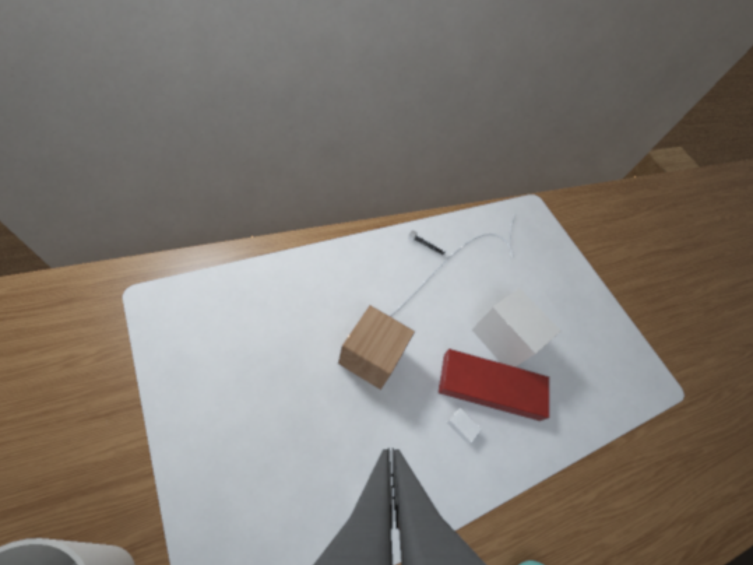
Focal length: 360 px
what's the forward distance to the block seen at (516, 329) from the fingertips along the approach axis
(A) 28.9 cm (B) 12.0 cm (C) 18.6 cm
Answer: A
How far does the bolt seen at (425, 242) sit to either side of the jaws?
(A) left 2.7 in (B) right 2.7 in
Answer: B
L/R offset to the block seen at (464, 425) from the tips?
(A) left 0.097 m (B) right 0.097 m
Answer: B
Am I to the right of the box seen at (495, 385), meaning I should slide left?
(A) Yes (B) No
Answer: B
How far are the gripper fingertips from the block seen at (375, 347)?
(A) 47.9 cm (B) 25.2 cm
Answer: B
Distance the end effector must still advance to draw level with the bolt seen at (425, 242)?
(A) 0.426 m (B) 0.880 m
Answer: A
